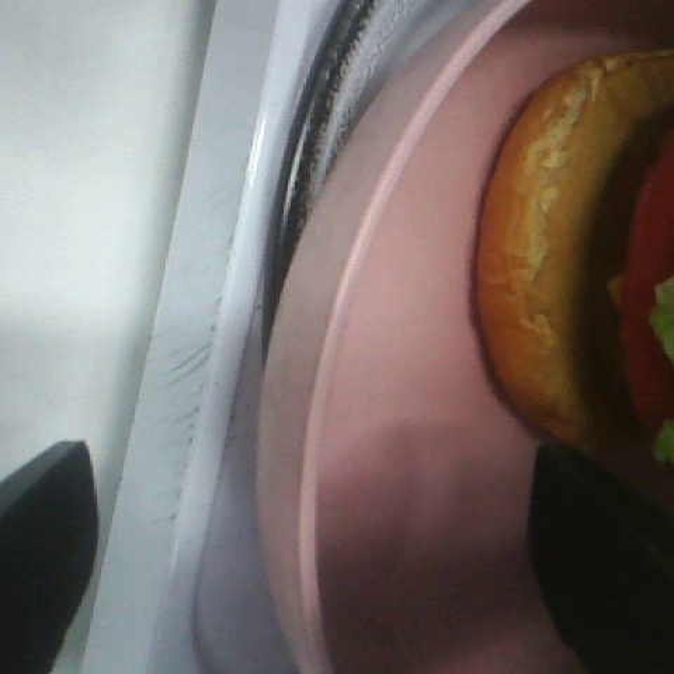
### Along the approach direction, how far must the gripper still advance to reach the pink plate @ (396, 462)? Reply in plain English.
About 0.044 meters.

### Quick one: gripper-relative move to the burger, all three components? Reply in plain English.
Approximately 0.066 meters to the right, 0.026 meters up and 0.020 meters forward.

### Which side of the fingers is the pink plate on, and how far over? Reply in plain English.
It comes to 0.021 meters to the right.

